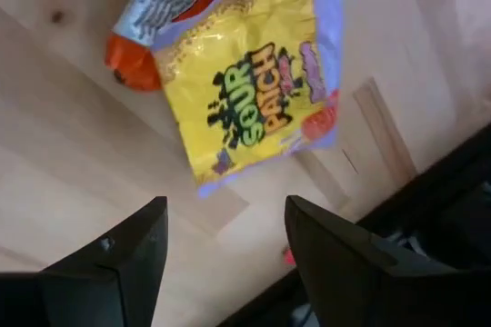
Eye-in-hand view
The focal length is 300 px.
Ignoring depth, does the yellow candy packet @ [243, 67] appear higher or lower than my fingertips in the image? higher
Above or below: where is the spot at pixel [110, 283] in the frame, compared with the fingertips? below
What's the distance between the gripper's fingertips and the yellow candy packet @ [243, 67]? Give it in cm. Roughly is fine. about 5 cm
